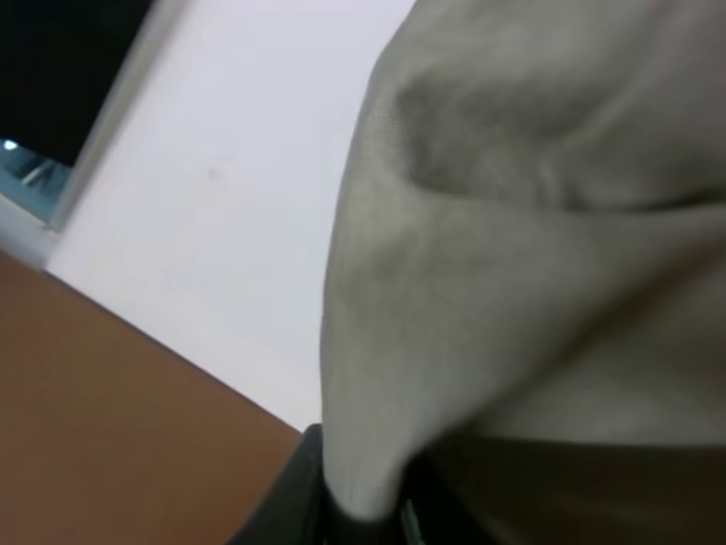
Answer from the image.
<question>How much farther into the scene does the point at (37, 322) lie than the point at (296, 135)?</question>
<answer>15.0 centimeters</answer>
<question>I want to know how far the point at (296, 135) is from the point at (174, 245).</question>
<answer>16.5 centimeters</answer>
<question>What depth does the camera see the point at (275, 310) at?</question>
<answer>41.9 centimeters</answer>
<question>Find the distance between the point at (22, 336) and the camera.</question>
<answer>43.7 centimeters</answer>
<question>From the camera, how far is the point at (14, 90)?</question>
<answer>35.4 centimeters</answer>
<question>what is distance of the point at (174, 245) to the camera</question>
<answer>40.3 centimeters</answer>
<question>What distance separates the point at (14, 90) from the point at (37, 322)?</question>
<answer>20.8 centimeters</answer>
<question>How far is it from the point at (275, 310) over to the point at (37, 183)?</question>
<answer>22.5 centimeters</answer>
